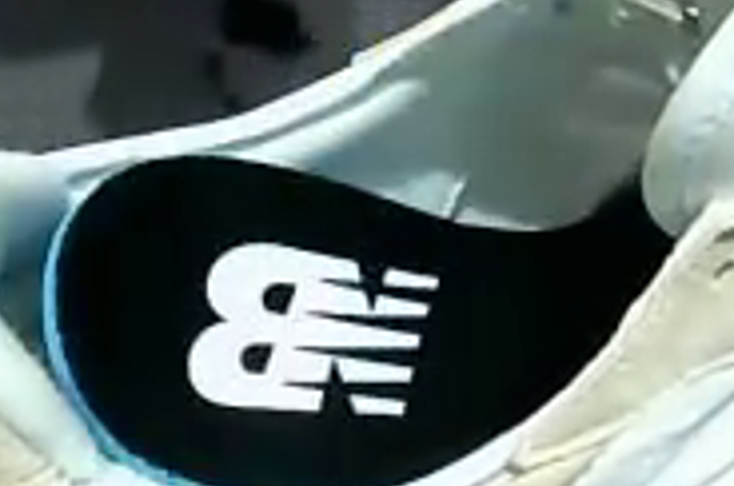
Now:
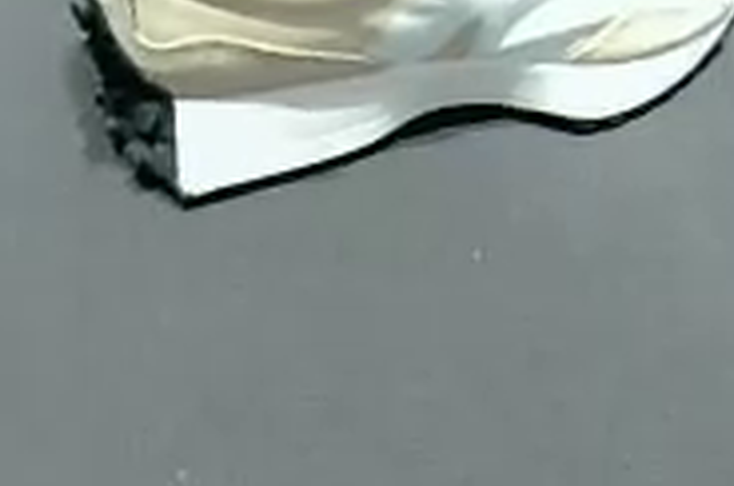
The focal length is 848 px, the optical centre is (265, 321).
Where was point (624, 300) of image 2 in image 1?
out of view
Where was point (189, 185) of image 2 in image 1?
out of view
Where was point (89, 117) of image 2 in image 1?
out of view
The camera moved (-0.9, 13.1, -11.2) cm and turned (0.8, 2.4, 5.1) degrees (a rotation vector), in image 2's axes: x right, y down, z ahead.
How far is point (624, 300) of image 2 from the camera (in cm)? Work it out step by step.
Match in image 1: out of view, so can't triangulate
Depth ≈ 26.6 cm
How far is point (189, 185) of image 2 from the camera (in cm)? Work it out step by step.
Match in image 1: out of view, so can't triangulate
Depth ≈ 28.2 cm
